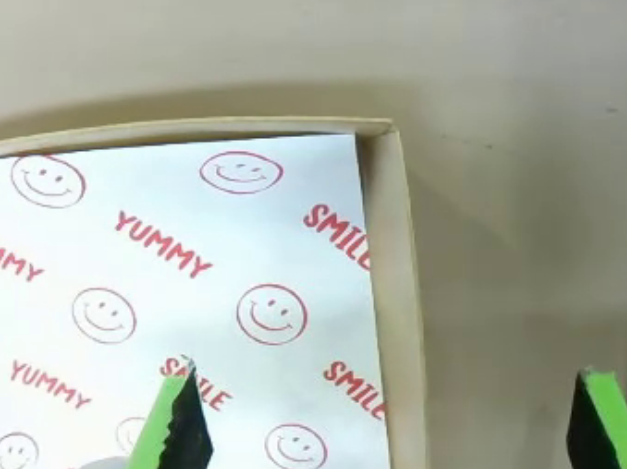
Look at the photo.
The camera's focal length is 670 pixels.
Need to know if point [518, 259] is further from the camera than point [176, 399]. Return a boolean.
True
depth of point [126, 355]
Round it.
18 centimetres
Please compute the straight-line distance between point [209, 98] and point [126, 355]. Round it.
8 centimetres
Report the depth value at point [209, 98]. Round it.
15 centimetres
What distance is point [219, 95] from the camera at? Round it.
15 centimetres
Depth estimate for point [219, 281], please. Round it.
17 centimetres
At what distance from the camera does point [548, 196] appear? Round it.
15 centimetres
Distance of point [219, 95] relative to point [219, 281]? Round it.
5 centimetres
